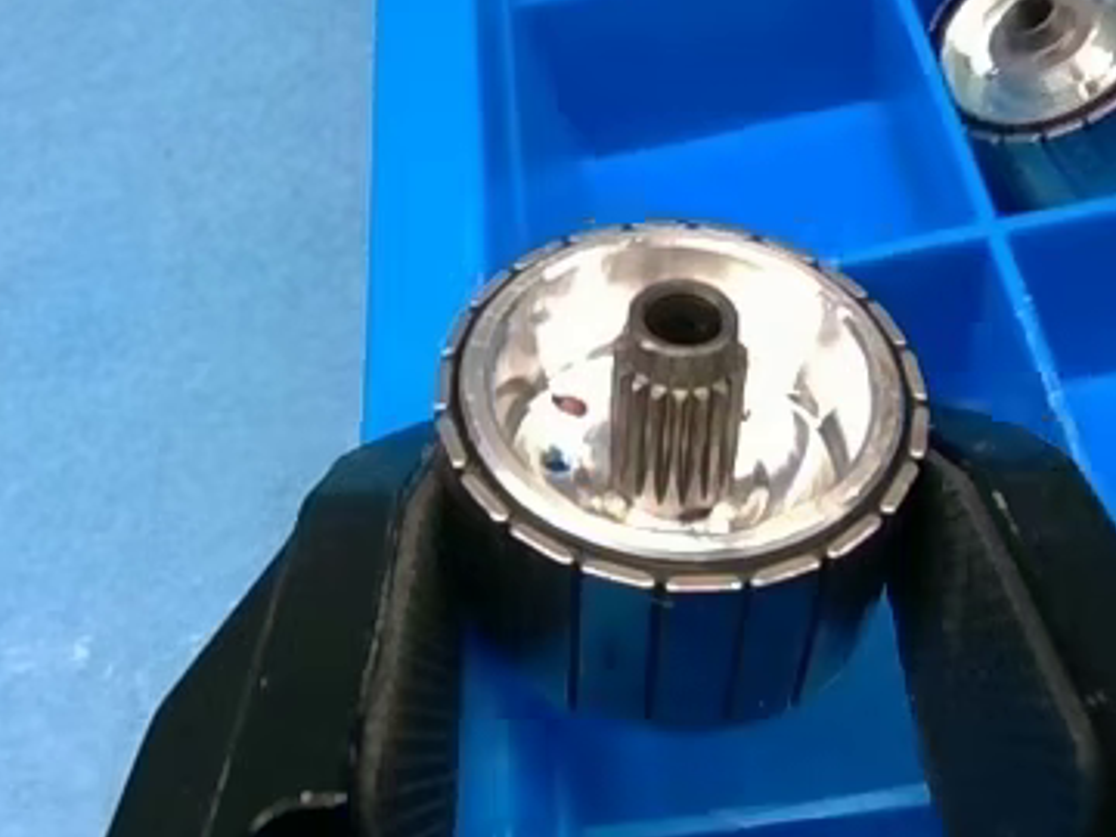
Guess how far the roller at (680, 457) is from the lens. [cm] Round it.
9
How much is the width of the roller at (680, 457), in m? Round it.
0.03
